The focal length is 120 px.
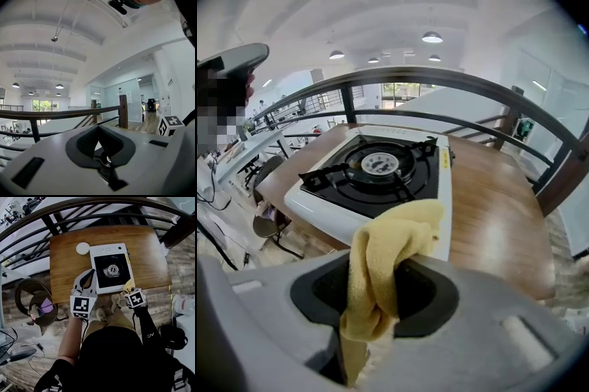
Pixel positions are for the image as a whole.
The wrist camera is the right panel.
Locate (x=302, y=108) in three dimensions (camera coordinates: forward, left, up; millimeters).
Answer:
(3200, 3626, 3685)

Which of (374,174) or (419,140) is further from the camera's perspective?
(419,140)

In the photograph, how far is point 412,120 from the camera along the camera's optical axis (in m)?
1.732

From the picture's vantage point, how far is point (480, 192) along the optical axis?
11.06 inches

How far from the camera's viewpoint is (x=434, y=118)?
1.763ft

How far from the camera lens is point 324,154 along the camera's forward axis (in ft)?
1.224

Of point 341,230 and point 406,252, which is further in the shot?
point 341,230

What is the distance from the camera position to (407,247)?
0.082m

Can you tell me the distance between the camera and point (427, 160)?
21.2 centimetres

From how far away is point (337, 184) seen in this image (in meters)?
0.169

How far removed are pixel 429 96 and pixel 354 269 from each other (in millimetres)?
2192

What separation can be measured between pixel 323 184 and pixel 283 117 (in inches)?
220.21

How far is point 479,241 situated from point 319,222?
0.287 metres

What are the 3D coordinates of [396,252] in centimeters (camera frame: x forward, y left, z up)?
(7.6, -0.3, -3.9)

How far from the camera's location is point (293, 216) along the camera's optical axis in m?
0.209

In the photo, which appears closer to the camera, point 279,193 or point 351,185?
point 351,185

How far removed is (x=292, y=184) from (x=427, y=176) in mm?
370

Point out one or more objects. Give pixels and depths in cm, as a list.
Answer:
- cloth (382, 267): 7.1 cm
- stove (371, 172): 18.7 cm
